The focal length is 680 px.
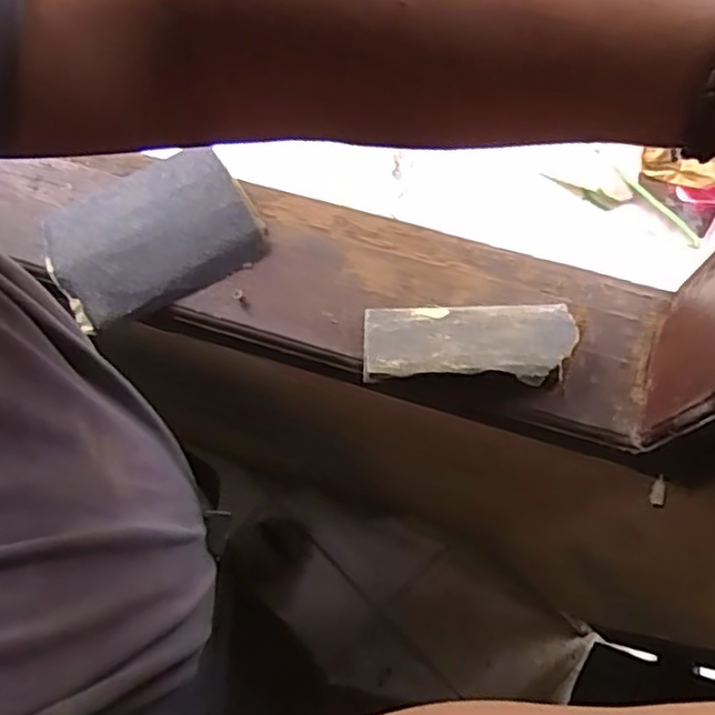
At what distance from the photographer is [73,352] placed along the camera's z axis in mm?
337

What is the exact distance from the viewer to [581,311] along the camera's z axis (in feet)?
1.610

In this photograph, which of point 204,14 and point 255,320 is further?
point 255,320

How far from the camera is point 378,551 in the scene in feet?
4.063

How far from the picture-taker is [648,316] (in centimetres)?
49.0

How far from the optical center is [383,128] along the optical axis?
0.802 feet

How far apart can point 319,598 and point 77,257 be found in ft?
2.855

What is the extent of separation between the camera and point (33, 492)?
0.884 ft

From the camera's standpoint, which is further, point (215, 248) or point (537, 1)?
point (215, 248)

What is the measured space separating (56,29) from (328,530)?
1.145 m

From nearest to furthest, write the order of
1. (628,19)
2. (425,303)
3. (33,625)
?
(628,19) → (33,625) → (425,303)

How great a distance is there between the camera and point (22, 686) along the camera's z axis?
0.223 m

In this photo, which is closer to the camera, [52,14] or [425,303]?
[52,14]

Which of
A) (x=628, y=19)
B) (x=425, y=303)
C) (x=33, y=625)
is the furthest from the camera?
(x=425, y=303)

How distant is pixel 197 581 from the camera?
0.416 metres

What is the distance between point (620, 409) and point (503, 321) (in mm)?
99

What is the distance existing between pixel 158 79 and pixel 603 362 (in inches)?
14.57

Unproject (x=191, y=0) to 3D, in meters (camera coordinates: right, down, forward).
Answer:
(-0.050, -0.107, 0.206)

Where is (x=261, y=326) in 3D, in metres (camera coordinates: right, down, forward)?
(-0.071, -0.023, 0.509)

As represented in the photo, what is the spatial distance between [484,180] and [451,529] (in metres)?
0.791

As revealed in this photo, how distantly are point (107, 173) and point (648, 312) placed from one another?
1.436ft

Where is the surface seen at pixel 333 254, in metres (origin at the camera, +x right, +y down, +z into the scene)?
(-0.018, -0.078, 0.521)

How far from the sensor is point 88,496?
310 millimetres
